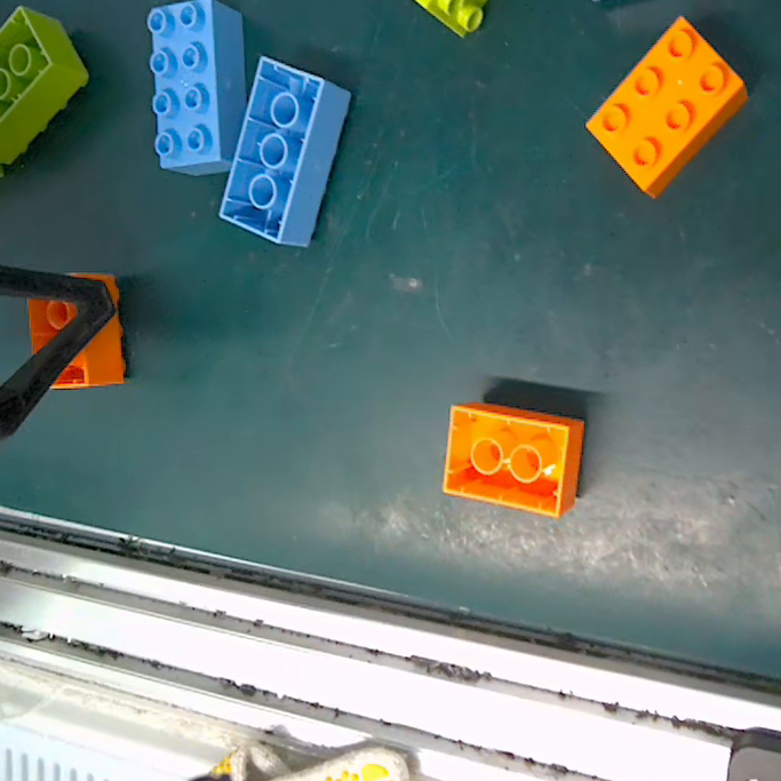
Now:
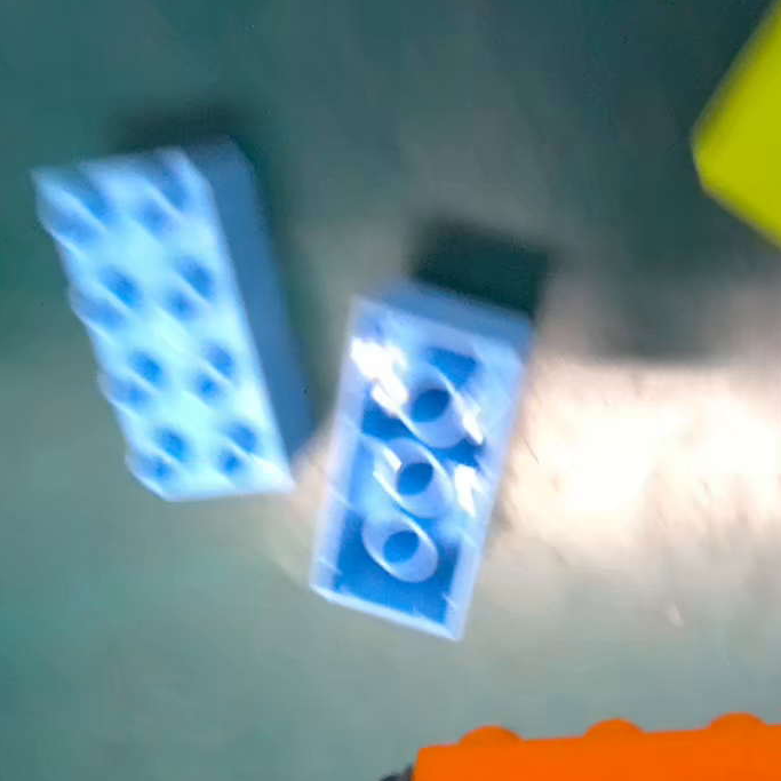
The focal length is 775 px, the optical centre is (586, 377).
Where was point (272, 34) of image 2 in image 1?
out of view
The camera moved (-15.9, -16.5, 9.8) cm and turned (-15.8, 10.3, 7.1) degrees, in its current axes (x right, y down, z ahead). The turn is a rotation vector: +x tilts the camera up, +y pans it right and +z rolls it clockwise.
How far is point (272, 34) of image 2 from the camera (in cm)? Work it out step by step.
Same point in image 1: out of view, so can't triangulate
Depth ≈ 15.2 cm
